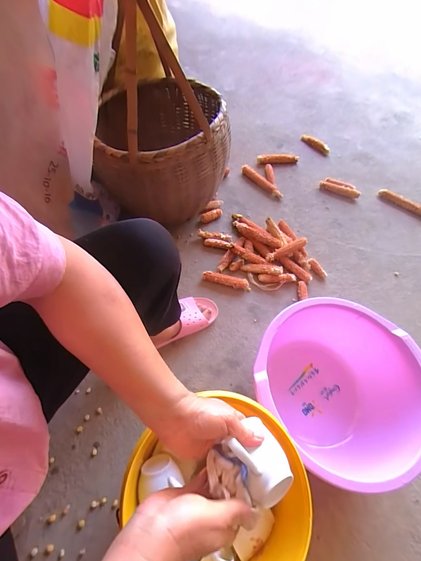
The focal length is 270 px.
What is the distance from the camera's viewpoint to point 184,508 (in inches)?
10.27

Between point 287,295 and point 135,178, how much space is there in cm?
55.0

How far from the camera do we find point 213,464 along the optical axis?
0.32m

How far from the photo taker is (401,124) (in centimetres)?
136.9

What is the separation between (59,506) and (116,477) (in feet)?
0.38

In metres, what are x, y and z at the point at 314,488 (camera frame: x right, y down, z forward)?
(0.228, 0.456, 0.583)

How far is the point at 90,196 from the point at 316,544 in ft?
2.99

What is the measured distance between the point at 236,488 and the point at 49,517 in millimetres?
486

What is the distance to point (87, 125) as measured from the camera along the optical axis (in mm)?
522

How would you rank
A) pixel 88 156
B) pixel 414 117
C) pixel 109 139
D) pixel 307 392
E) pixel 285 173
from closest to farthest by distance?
pixel 88 156 → pixel 307 392 → pixel 109 139 → pixel 285 173 → pixel 414 117

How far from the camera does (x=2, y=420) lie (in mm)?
233

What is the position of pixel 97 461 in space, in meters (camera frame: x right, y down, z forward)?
(-0.248, 0.398, 0.587)

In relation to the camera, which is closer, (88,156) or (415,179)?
(88,156)

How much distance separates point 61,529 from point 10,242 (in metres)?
0.63

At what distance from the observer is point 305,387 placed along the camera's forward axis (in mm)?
698

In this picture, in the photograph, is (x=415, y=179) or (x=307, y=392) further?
(x=415, y=179)

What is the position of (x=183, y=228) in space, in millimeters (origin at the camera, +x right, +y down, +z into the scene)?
(-91, -176, 909)

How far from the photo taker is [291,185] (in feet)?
3.58

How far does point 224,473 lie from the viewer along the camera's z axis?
30.9 cm

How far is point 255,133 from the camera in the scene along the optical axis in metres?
1.25

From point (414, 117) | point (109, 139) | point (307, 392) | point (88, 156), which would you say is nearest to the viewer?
point (88, 156)

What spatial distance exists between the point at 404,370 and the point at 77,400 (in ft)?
2.54

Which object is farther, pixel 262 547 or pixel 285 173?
pixel 285 173
